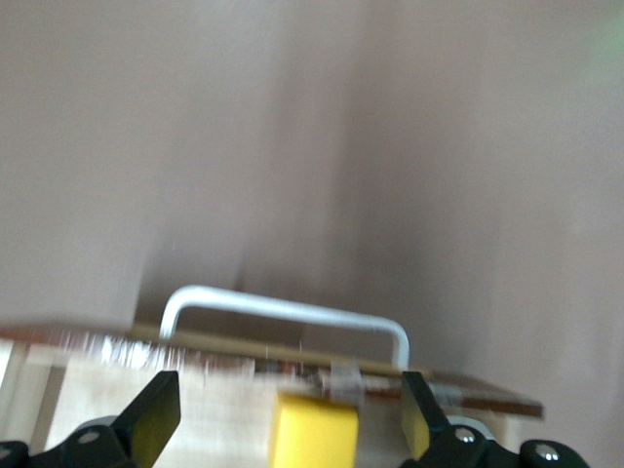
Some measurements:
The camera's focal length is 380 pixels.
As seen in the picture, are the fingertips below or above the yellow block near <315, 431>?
Above
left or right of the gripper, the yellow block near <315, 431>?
right
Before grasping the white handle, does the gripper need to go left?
Yes
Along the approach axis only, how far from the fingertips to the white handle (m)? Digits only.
0.154
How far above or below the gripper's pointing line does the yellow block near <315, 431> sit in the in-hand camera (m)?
down by 0.071
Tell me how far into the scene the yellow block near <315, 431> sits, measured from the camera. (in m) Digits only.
0.247
